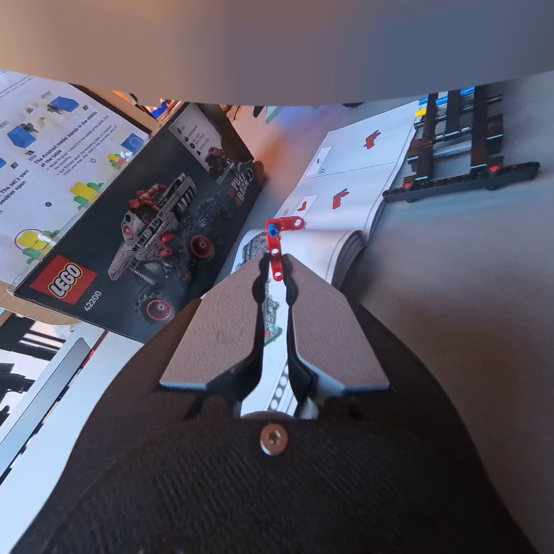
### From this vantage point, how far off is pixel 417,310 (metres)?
0.147 m

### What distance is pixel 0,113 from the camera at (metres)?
0.304 m

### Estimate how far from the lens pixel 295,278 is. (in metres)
0.107 m

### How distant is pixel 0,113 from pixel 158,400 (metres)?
0.478 m

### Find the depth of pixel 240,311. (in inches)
3.5 in

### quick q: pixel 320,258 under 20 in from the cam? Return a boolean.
true

